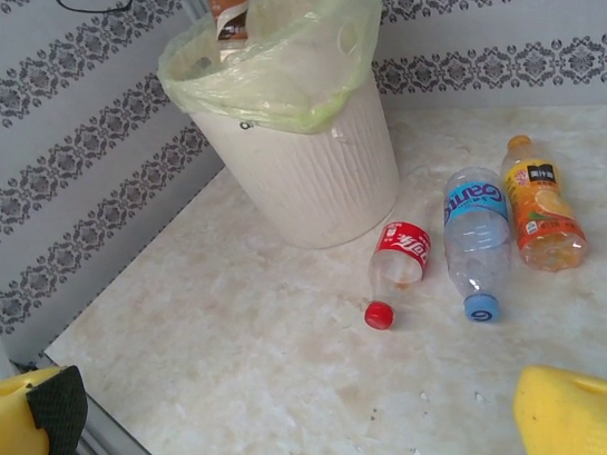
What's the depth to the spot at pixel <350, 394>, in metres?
about 0.466 metres
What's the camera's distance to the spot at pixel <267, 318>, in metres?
about 0.591 metres
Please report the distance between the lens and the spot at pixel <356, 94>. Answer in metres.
about 0.510 metres
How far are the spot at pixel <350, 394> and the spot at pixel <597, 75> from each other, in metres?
about 0.550 metres
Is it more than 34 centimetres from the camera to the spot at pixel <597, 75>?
yes
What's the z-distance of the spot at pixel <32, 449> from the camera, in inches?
about 3.0 inches
